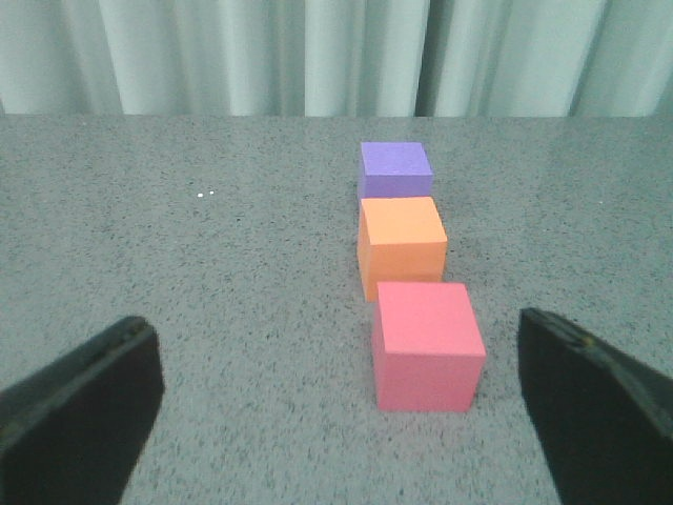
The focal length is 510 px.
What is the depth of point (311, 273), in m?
0.438
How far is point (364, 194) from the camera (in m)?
0.473
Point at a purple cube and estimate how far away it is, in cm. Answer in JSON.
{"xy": [395, 170], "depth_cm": 45.9}
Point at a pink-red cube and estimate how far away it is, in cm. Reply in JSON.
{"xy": [428, 349], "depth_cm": 30.1}
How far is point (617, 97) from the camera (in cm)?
71.5
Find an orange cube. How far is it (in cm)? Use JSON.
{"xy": [403, 241], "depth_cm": 37.7}
